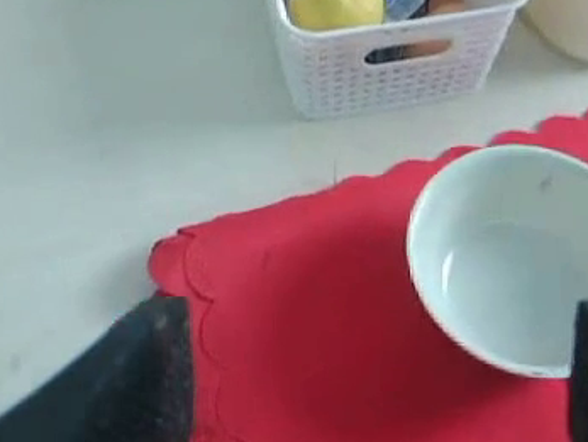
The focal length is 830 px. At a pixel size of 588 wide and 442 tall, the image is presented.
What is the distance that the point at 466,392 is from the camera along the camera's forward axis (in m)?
0.43

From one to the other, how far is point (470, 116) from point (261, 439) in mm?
235

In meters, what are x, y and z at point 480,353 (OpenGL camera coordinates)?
(0.086, -0.061, -0.386)

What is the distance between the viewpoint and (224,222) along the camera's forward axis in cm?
46.8

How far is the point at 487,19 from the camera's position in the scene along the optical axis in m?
0.46

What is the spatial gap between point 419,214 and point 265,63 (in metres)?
0.18

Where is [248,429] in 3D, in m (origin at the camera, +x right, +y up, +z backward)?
(-0.021, -0.101, -0.425)

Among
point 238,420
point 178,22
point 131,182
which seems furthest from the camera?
point 178,22

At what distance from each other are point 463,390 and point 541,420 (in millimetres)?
41

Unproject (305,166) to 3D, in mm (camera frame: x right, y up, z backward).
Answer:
(7, 33, -504)

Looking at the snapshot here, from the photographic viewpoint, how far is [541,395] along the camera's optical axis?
428mm

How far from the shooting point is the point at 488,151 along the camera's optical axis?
43.9cm

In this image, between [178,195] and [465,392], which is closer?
[465,392]

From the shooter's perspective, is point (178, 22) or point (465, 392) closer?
point (465, 392)

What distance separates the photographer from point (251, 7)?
56.8cm

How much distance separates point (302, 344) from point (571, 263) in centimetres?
15.4

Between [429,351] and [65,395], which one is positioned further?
[429,351]

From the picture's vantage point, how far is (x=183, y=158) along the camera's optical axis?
19.99 inches

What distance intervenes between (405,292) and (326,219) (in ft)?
0.20

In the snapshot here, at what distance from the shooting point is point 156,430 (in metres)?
0.11

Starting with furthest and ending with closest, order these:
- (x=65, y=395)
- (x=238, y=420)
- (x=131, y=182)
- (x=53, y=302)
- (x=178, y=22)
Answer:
(x=178, y=22) > (x=131, y=182) > (x=53, y=302) > (x=238, y=420) > (x=65, y=395)

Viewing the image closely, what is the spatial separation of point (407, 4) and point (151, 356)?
1.413ft

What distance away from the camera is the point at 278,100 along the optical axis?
1.734 ft
